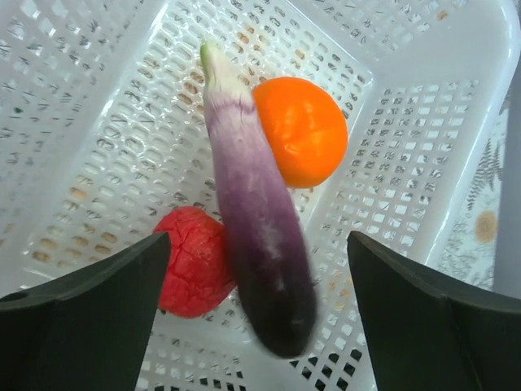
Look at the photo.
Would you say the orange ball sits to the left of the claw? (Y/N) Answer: N.
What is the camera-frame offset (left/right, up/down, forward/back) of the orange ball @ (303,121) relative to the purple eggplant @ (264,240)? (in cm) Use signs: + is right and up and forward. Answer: 2.6, 7.2, 5.2
